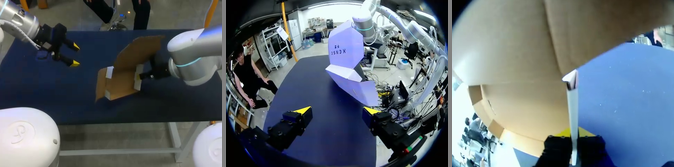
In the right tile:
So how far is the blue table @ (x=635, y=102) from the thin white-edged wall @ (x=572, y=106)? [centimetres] It's about 16.3 centimetres.
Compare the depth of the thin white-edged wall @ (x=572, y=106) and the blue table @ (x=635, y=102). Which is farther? The farther one is the blue table.
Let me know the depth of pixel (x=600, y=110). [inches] Roughly 6.8 inches from the viewpoint.
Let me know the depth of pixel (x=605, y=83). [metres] I'd estimate 0.224 metres.
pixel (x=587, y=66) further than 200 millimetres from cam Yes.
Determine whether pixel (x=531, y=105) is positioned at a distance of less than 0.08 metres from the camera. No.
